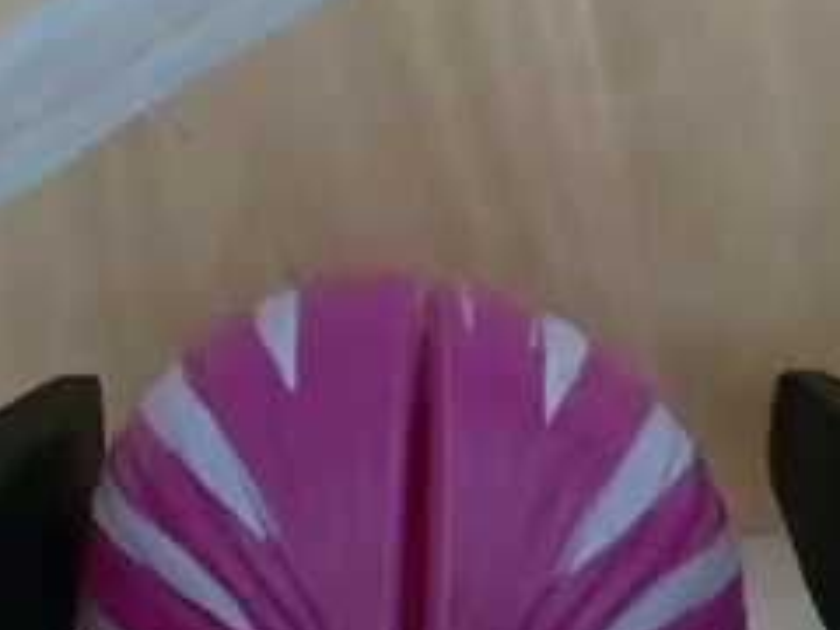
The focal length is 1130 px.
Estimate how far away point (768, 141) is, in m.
0.110
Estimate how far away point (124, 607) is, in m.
0.083
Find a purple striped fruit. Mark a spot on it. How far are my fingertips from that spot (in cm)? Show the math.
Where the fingertips would meet: at (437, 419), depth ≈ 10.9 cm
Purple striped fruit: at (411, 621), depth ≈ 7.7 cm
Forward = object depth - fingertip depth = 7.7 - 10.9 = -3.2 cm
Right of the fingertips ≈ -0.5 cm
Down from the fingertips ≈ 0.9 cm
Total distance = √(forward² + right² + down²) = √((-3.2)² + (-0.5)² + 0.9²) = 3.4 cm
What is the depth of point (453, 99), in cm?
11.3
